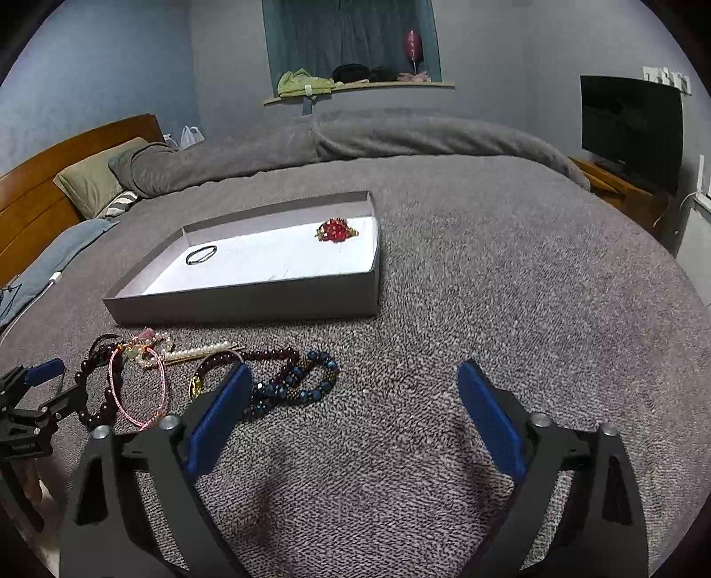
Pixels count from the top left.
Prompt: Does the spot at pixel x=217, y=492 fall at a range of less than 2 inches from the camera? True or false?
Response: False.

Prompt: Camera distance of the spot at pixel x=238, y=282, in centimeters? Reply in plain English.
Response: The range from the camera to the spot at pixel x=238, y=282 is 25.6 centimeters.

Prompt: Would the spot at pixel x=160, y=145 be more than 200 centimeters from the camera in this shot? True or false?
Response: False.

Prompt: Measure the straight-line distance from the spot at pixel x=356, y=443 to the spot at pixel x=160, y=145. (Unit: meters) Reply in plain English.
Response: Straight-line distance, the spot at pixel x=356, y=443 to the spot at pixel x=160, y=145: 1.703 meters.

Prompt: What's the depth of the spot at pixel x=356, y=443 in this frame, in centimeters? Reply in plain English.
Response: In camera coordinates, the spot at pixel x=356, y=443 has a depth of 12.7 centimeters.

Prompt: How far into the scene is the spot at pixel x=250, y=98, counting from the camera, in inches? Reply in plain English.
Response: The spot at pixel x=250, y=98 has a depth from the camera of 73.3 inches.

